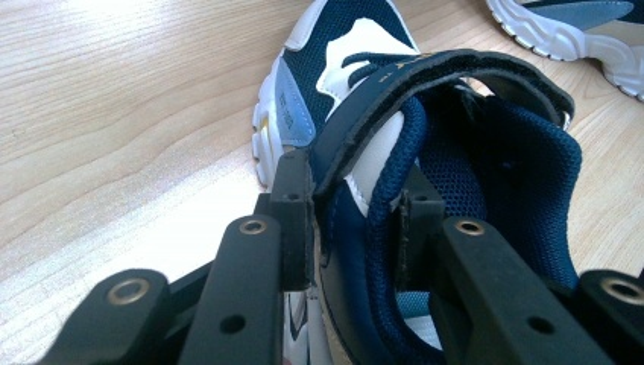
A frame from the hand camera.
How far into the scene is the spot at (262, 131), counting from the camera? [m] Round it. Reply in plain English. It's roughly 0.16 metres from the lens.
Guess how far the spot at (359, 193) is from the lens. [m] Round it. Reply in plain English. Its depth is about 0.08 metres.
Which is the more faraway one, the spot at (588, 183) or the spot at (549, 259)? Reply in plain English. The farther one is the spot at (588, 183).
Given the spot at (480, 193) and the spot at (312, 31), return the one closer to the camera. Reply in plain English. It's the spot at (480, 193).
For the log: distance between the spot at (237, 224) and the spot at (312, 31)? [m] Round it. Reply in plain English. Approximately 0.11 metres.
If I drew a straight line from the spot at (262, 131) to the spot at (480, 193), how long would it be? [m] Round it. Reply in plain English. About 0.10 metres apart.
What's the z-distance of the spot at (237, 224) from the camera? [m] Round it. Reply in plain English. Its depth is about 0.08 metres.
